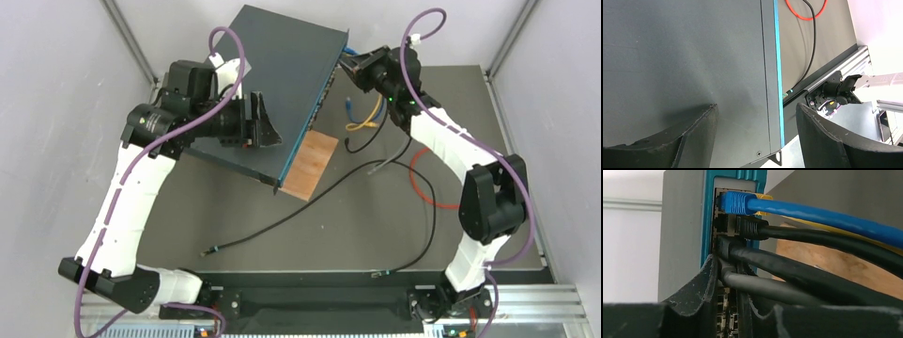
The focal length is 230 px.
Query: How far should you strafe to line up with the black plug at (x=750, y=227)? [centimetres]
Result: Right: 1.2 cm.
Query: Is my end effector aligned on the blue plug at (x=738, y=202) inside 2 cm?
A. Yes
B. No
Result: B
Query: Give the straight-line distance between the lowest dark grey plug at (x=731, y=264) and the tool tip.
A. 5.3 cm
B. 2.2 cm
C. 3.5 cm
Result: B
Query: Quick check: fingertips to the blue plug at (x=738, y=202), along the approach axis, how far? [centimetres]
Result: 1.0 cm.
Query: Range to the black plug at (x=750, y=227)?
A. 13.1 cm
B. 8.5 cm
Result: A
